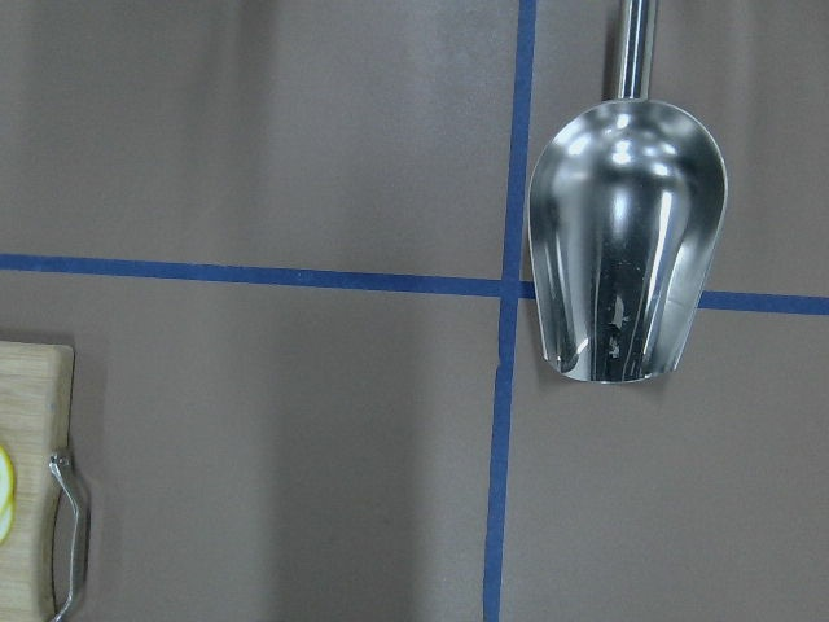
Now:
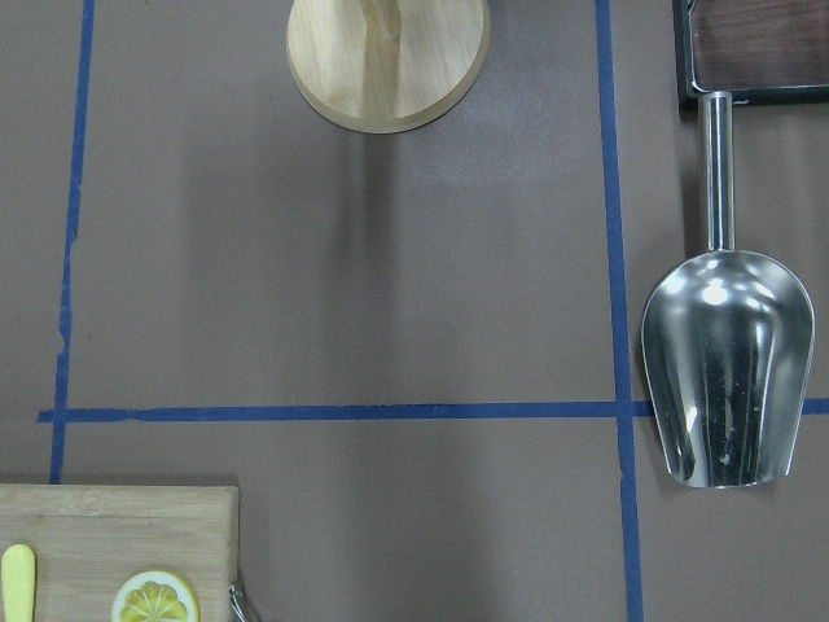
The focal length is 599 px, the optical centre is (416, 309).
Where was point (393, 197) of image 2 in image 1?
[271, 23]
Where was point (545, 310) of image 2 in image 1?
[434, 170]
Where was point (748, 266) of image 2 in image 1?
[661, 124]
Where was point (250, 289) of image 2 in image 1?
[99, 122]
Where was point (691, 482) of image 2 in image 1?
[571, 375]
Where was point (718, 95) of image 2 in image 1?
out of view
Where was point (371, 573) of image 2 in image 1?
[213, 450]
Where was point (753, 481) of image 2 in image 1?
[637, 377]
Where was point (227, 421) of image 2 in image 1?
[64, 273]
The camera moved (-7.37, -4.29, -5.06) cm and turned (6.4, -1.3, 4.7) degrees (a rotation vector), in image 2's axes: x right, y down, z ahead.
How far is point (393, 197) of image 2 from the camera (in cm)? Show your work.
Same point in image 1: (271, 23)
Lens distortion: small
Without the rotation = (271, 23) rotated by (-6.4, 1.3, -4.7) degrees = (272, 114)
Disparity in x = 272 - 393 = -121 px
Pixels from centre = 272 - 416 = -144 px
Depth = (focal length * move right - pixels from centre * move ahead) / disparity = (599 * (-7.37) - (-144) * (-5.06)) / (-121) = (-4414.63 - 728.64) / (-121) = -5143.27 / (-121) = 42.5 cm
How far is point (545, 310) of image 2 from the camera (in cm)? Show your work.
Same point in image 1: (434, 170)
Lens distortion: small
Without the rotation = (434, 170) rotated by (-6.4, 1.3, -4.7) degrees = (439, 237)
Disparity in x = 439 - 545 = -106 px
Pixels from centre = 439 - 416 = 23 px
Depth = (focal length * move right - pixels from centre * move ahead) / disparity = (599 * (-7.37) - 23 * (-5.06)) / (-106) = (-4414.63 - (-116.38)) / (-106) = -4298.25 / (-106) = 40.5 cm
